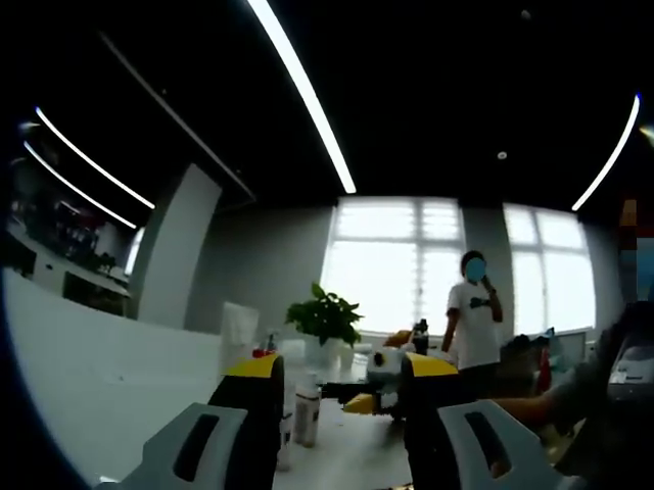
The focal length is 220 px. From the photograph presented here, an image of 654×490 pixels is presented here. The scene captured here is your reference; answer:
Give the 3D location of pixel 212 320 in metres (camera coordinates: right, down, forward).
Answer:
(-1.938, 0.952, 2.850)

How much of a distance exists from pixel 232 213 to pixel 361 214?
7.705 ft

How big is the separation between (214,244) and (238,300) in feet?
4.236

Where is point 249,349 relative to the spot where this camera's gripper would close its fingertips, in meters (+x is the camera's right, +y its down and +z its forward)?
(-0.100, 0.056, 0.099)

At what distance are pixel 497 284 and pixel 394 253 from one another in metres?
1.327

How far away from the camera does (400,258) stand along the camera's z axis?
250.0 cm

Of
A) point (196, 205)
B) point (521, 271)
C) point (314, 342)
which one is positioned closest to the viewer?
point (314, 342)

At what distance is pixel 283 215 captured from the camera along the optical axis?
316.3 centimetres

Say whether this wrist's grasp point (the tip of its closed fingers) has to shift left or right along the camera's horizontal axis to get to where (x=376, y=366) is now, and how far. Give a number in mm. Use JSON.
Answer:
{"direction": "right", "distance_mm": 70}

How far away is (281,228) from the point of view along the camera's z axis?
3085 millimetres

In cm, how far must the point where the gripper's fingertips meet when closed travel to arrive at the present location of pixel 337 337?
86.6

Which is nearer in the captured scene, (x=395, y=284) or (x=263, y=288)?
(x=395, y=284)

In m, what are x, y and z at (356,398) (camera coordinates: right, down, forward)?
(0.025, 0.194, 0.255)

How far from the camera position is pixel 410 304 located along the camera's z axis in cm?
228.3

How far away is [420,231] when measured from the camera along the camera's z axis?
8.364 feet

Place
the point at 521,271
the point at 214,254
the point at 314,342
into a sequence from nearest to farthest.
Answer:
the point at 314,342 < the point at 521,271 < the point at 214,254

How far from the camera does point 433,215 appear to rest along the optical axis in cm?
256.0

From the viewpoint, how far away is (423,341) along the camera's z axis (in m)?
0.779

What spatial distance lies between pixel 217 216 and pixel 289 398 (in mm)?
4276

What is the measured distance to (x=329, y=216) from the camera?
2.924 m

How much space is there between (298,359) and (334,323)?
0.803ft

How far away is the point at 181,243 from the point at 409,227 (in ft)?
9.519

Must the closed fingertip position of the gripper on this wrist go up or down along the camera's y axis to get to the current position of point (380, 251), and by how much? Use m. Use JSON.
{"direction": "up", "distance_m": 0.131}

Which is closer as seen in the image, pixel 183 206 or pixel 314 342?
pixel 314 342

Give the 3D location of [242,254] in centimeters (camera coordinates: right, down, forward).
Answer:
(-146.3, -5.6, 312.2)

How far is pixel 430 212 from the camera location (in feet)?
8.492

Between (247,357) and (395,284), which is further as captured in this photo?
(395,284)
